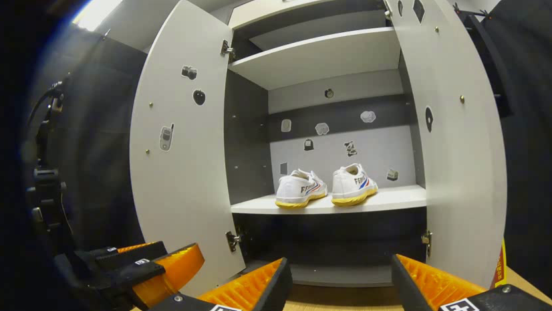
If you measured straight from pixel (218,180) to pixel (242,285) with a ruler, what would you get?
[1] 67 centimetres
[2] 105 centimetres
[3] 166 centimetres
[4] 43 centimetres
[4]
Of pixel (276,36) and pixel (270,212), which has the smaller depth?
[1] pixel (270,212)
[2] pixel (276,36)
[1]
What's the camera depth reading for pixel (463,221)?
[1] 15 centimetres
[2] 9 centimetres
[1]
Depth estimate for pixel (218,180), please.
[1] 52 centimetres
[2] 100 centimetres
[1]
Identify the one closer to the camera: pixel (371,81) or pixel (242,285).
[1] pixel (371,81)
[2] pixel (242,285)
[2]
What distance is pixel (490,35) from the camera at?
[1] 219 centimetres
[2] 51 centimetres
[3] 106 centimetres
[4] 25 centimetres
[2]
